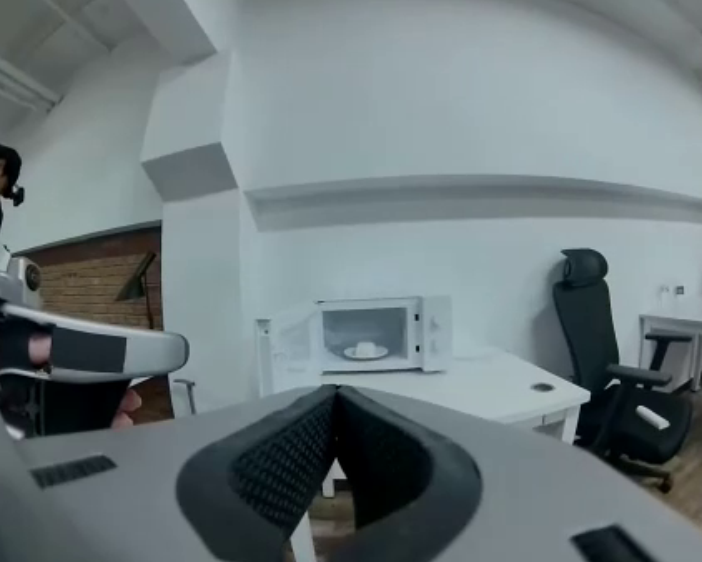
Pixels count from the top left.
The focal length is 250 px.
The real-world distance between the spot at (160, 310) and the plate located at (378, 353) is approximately 104.2 centimetres.
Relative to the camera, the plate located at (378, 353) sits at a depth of 84.0 centimetres.
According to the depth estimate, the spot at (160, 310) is 105.1 centimetres from the camera.
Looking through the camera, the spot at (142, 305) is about 104.8 centimetres away.
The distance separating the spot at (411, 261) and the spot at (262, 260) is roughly 66.9 centimetres.
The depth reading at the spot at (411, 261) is 106.6 centimetres.
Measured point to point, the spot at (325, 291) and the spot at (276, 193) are 47.5 centimetres apart.
